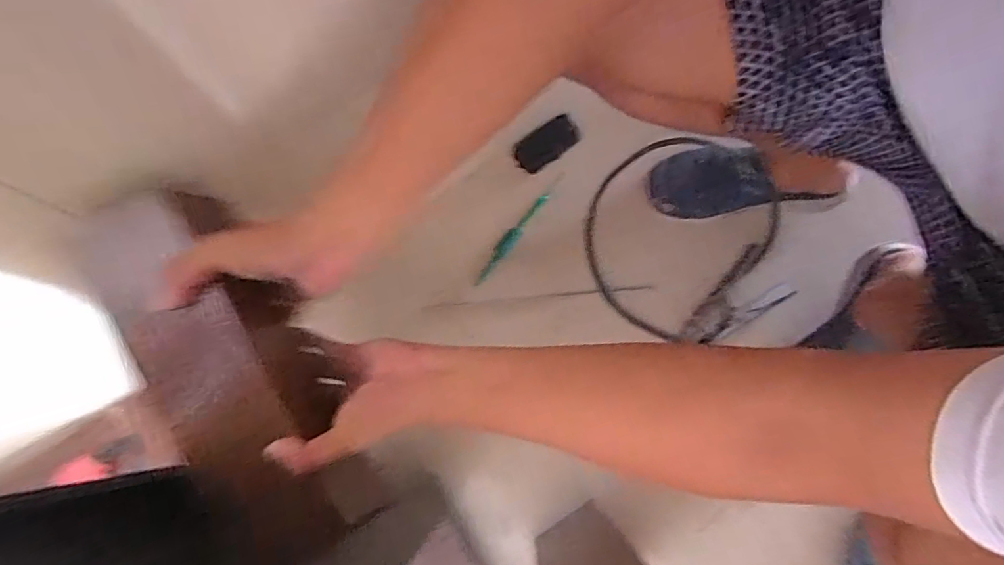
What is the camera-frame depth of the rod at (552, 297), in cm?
73.7
